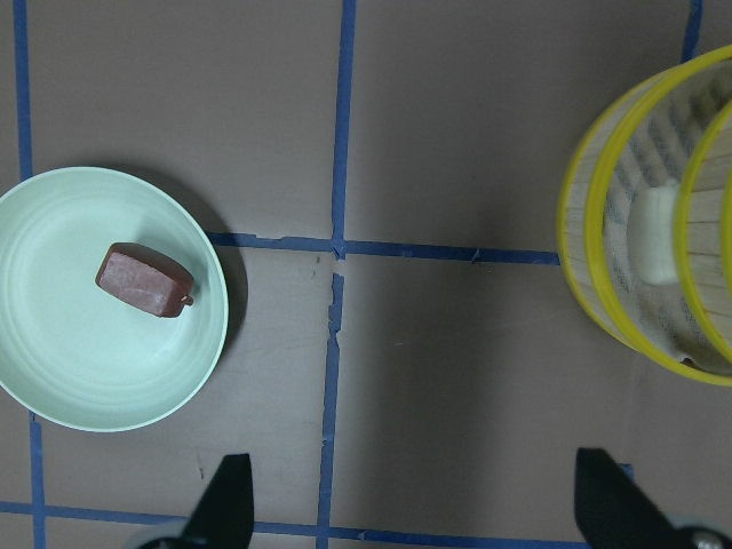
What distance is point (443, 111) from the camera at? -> 392mm
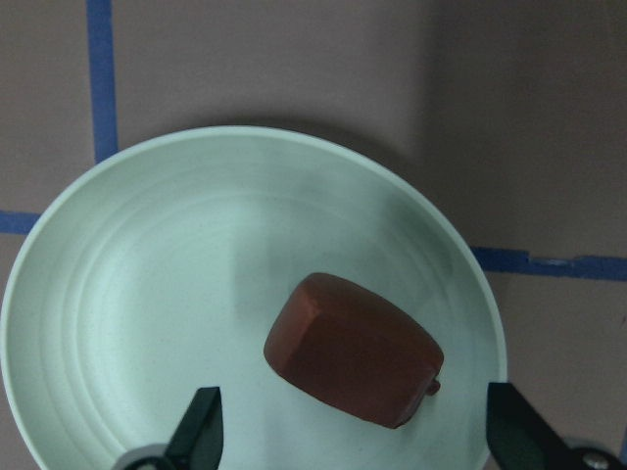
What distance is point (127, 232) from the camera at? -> 182mm
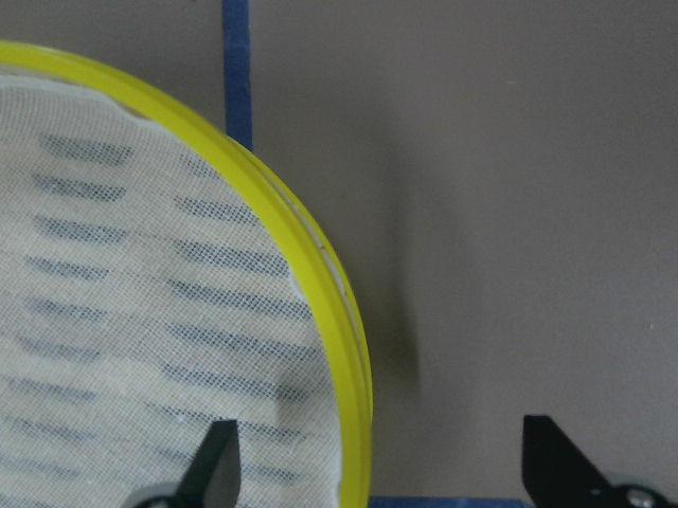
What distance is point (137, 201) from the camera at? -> 158mm
